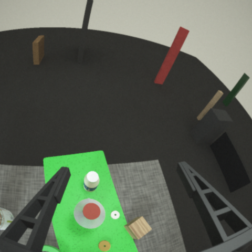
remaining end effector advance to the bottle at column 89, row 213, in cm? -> 5.8
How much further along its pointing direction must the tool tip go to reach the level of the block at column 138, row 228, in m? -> 0.116
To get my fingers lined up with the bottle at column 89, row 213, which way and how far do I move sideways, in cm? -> 5.4 left
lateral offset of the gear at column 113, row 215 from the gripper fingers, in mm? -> 25 left
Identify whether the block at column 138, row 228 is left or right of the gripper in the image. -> right
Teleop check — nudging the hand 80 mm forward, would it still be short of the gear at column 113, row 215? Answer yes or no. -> yes
